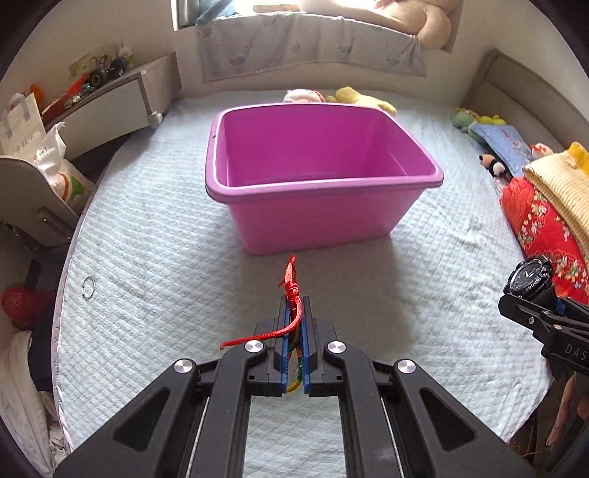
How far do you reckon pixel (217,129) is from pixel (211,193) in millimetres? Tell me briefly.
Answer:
My estimate is 151 mm.
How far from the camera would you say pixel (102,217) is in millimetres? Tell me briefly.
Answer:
432 mm from the camera.
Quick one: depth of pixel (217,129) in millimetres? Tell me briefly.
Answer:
318 mm.
